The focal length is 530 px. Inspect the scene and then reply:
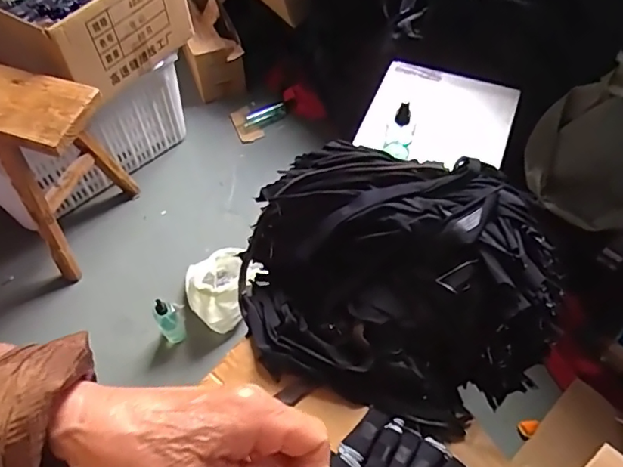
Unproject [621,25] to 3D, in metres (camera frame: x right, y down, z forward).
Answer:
(0.557, -0.376, 0.988)

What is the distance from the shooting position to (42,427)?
0.703 ft

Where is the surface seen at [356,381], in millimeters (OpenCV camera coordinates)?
(64, 214, 769)

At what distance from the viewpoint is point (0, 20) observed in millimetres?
1249

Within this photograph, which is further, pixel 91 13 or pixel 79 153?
pixel 79 153

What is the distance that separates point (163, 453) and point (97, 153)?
1.251 meters

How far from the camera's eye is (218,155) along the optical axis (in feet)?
5.492

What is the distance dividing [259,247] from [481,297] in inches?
13.79

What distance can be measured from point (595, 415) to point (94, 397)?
3.854 feet

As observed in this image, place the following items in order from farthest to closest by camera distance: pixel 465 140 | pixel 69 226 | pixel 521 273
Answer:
pixel 69 226
pixel 465 140
pixel 521 273

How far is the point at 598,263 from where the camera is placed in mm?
1357

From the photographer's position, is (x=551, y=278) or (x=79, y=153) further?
(x=79, y=153)

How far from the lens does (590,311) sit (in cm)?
140.2

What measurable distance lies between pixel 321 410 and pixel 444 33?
901mm

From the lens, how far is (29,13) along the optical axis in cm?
134.5

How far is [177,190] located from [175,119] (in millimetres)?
221

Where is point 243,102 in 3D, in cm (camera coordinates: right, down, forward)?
(-23.1, -44.1, 176.3)

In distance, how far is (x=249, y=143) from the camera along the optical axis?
169.4 centimetres

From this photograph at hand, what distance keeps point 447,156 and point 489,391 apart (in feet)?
1.503

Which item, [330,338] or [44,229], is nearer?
[330,338]

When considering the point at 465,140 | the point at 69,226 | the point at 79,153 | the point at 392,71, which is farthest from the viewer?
the point at 69,226

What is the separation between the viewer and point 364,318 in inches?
30.83

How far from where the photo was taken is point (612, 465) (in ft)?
2.297
